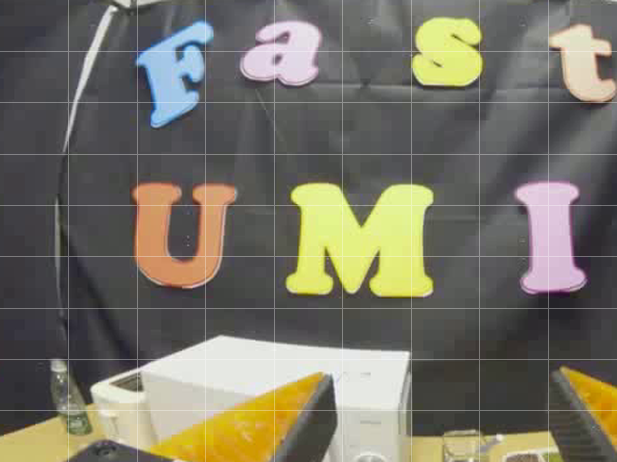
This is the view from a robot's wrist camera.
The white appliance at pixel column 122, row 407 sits 589 mm from the camera.
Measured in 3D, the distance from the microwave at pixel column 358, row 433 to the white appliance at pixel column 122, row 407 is 384 mm.
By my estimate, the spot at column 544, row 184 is 906 mm from the camera.
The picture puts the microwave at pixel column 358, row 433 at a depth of 530 mm.
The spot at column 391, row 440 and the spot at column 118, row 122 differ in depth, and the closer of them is the spot at column 391, row 440.
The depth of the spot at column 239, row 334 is 1072 mm.
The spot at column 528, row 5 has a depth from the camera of 995 mm.
